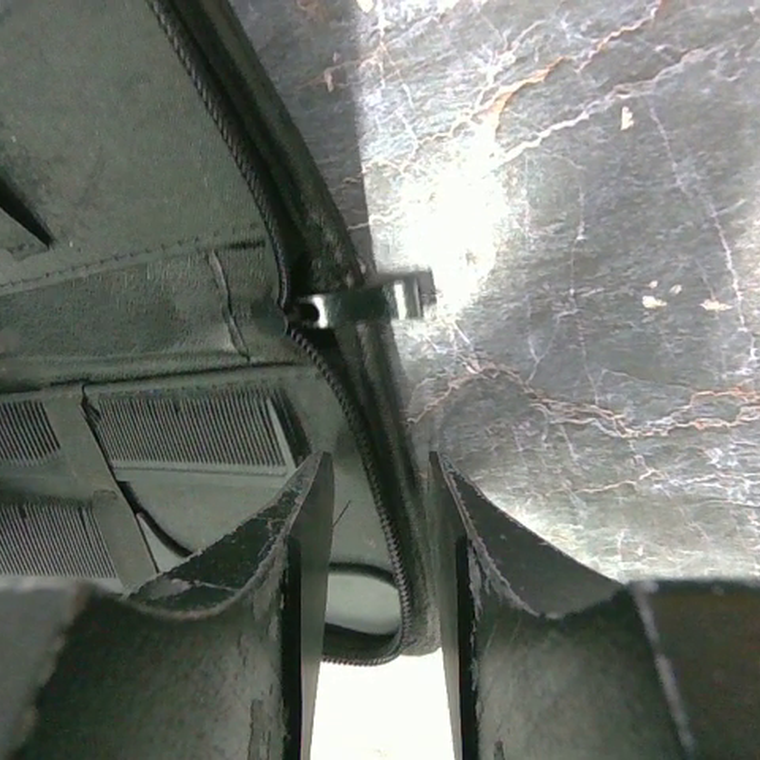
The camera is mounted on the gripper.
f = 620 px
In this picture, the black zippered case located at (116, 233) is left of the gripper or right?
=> left
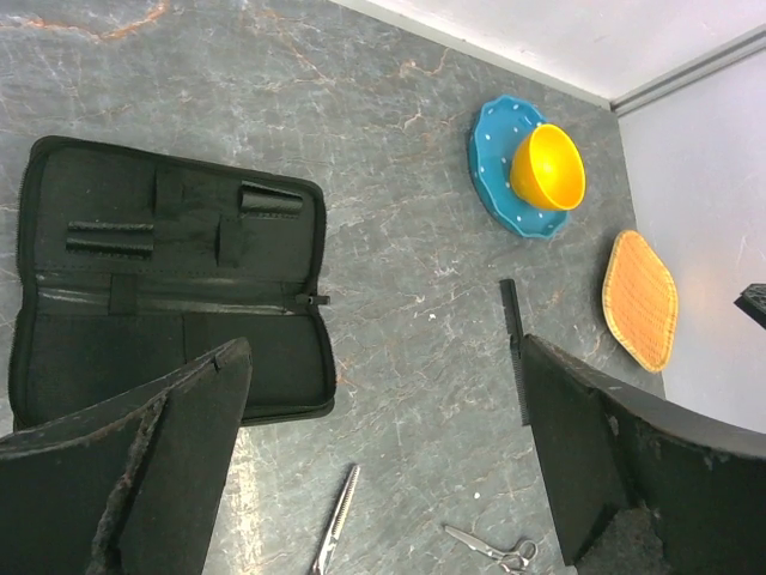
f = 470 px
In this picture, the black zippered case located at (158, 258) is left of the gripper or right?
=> left
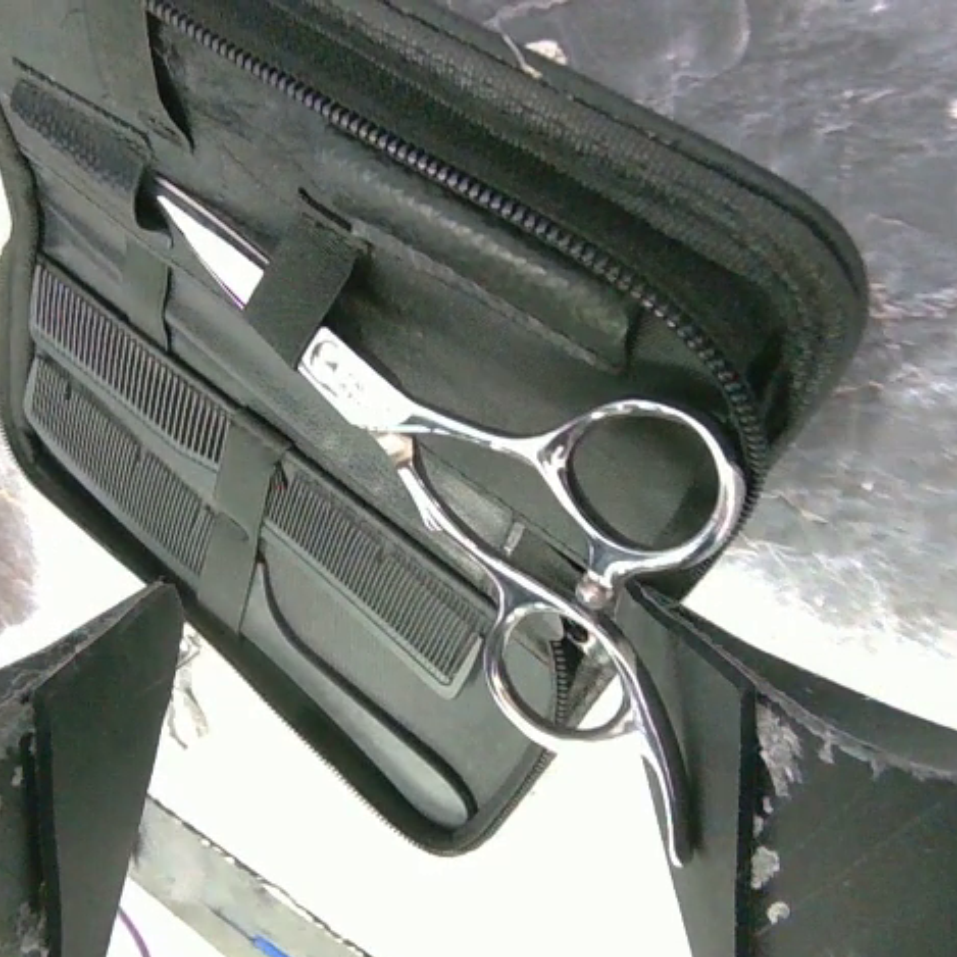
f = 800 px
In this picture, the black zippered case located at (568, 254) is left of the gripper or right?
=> right
